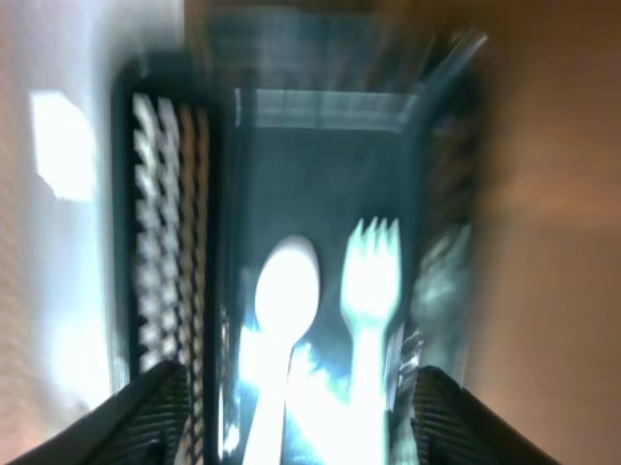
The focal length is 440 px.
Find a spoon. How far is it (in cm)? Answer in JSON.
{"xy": [289, 282], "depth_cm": 23.4}
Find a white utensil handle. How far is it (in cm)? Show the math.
Position in the image: (369, 414)
Opposite edges: (350, 404), (385, 404)
Apparent size = 385 - 350 = 35 px
Real size ≈ 1.9 cm
Depth = focal length · real size / apparent size = 440 · 1.9 / 35 = 23.9 cm
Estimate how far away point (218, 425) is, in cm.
24.9
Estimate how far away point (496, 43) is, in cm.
19.8
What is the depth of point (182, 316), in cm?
21.5
